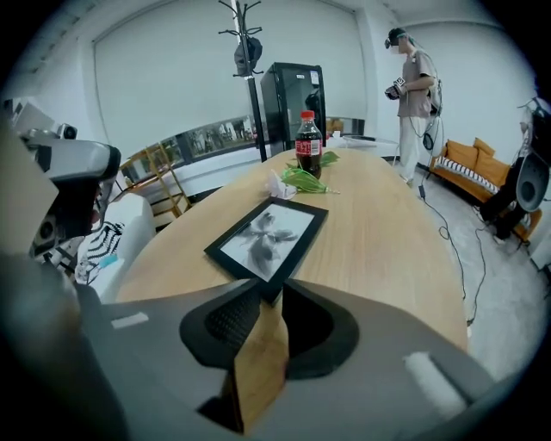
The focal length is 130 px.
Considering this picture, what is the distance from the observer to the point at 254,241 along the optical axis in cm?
17.1

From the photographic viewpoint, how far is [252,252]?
0.513 ft

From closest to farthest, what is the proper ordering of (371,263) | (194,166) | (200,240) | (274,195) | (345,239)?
(371,263) < (345,239) < (200,240) < (274,195) < (194,166)

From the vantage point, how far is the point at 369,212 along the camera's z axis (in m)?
0.200

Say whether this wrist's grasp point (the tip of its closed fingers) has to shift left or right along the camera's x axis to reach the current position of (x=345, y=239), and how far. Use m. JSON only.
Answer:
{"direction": "right", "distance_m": 0.108}

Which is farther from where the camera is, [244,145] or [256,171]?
[244,145]

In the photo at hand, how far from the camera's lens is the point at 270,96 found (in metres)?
0.804

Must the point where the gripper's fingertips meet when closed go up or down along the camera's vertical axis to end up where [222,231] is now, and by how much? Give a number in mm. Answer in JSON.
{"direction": "up", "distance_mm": 29}

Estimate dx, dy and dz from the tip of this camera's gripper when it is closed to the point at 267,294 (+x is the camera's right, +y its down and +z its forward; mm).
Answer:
(2, 23, 10)

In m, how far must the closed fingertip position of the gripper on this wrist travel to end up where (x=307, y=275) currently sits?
0.054

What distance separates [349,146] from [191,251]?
1614 mm

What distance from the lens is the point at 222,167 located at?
49.38 inches

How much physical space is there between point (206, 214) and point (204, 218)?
0.016 metres

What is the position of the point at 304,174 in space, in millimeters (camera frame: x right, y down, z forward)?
(65, -88, 255)

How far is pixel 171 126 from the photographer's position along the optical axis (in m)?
1.011

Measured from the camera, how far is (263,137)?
36.69 inches

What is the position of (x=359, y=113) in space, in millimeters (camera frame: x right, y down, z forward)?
(1284, -1535, 1394)

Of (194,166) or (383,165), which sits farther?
(194,166)

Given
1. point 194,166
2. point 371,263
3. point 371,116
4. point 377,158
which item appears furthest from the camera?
point 371,116

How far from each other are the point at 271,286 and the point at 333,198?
0.670 feet

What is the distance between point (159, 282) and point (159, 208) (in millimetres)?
1507

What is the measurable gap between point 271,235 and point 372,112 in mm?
2443

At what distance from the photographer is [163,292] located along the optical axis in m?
0.124

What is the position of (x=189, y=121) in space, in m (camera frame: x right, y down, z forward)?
(-0.877, -1.014, 1.057)

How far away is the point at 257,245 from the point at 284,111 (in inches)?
39.71

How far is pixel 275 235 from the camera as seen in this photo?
0.573ft

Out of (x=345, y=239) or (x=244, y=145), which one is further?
(x=244, y=145)
